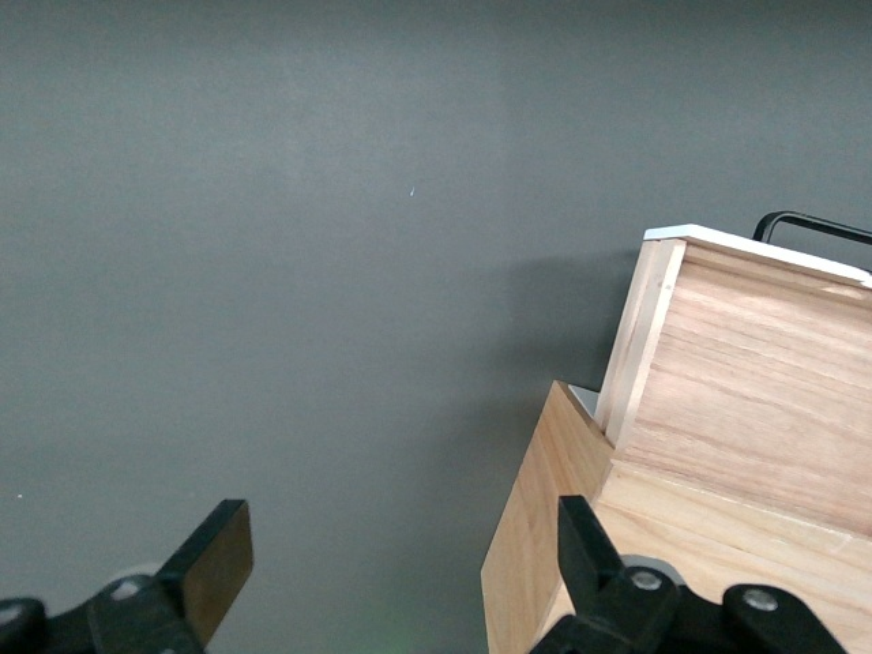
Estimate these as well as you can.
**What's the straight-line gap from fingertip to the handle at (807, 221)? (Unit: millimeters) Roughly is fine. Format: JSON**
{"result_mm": 408}

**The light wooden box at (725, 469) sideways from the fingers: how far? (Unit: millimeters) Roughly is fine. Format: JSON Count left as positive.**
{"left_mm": -268}

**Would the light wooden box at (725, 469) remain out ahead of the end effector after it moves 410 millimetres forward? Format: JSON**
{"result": false}

